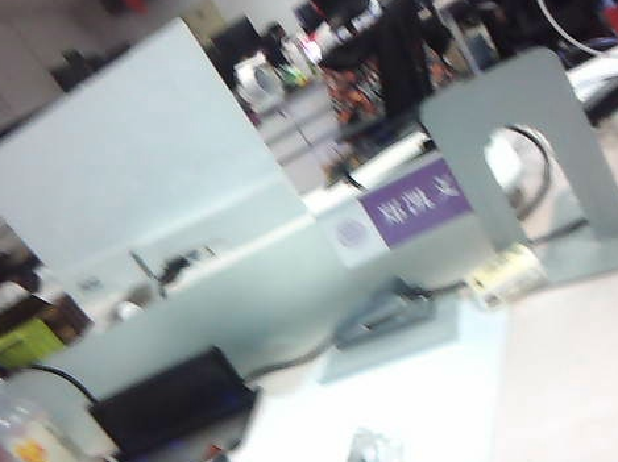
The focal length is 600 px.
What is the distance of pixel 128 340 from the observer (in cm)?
84.5

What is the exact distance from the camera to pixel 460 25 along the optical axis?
151.36 inches

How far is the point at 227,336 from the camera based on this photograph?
0.83 meters

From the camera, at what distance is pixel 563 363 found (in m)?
0.52

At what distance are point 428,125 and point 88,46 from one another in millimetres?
5653

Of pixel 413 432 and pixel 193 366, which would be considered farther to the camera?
pixel 193 366

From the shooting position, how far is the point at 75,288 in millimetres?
1105

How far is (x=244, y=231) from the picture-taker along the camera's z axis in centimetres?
91.2

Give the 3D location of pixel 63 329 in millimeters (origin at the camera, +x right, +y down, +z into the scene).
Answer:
(-474, 192, 1201)

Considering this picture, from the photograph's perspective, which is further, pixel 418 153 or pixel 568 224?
pixel 418 153

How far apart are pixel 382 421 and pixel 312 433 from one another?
9.1cm

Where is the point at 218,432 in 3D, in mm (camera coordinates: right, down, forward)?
(-114, 255, 770)

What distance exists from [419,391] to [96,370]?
1.609 ft

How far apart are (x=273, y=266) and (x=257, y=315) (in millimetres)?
82

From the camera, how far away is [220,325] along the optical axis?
82.6 centimetres

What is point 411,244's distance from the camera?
0.72m

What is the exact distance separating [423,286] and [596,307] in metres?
0.23

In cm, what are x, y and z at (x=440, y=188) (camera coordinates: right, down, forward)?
(15.2, -4.9, 68.3)

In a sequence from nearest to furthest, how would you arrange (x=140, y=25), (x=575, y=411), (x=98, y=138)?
(x=575, y=411), (x=98, y=138), (x=140, y=25)

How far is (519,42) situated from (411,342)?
3079 mm

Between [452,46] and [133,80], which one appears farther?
[452,46]

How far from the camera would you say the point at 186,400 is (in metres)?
0.82

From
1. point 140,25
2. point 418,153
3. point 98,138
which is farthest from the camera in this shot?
point 140,25
